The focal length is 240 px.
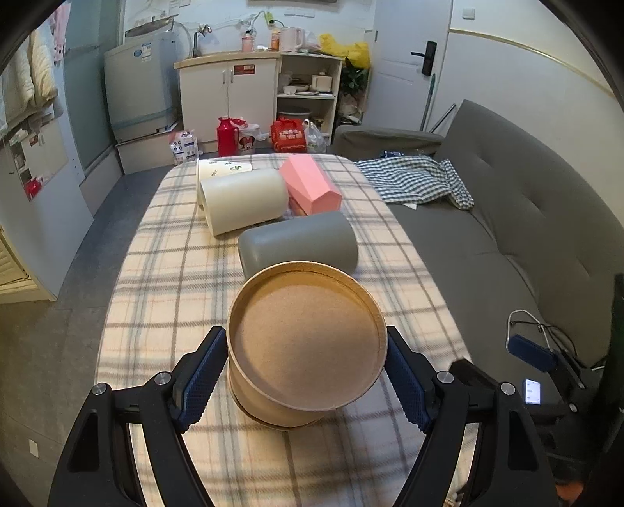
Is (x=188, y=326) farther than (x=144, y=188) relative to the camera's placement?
No

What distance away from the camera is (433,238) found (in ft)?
2.19

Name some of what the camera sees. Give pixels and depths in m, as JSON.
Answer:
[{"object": "paper cup", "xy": [306, 347], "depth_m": 0.107}]

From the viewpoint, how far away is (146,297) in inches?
8.88

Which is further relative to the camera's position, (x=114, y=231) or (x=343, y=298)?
(x=114, y=231)

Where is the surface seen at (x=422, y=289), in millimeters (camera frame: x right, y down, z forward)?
(146, 29, 267)

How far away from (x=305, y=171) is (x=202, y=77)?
1639mm

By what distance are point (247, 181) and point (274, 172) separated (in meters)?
0.04

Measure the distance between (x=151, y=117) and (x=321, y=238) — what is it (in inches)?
71.49

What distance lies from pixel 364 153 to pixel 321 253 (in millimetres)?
930

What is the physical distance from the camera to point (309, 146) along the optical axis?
1.65 meters

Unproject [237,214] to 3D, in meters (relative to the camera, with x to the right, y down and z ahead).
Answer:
(-0.077, -0.061, 0.272)

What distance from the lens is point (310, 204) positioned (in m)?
0.30

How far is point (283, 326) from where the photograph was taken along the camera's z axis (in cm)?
11.3

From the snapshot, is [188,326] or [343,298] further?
[188,326]

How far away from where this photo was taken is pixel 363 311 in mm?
123

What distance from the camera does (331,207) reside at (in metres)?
0.32

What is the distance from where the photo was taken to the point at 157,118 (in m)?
1.24
